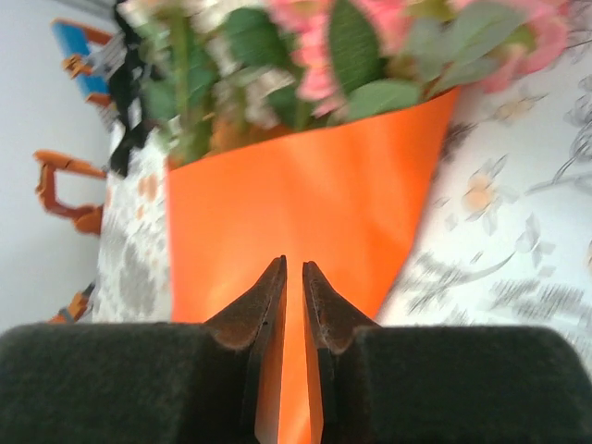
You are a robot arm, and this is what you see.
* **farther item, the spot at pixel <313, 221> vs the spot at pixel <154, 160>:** the spot at pixel <154, 160>
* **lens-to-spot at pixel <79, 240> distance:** 73.1 cm
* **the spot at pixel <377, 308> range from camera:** 21.8 cm
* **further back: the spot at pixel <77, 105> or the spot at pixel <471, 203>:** the spot at pixel <77, 105>
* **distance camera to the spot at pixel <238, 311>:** 9.0 cm
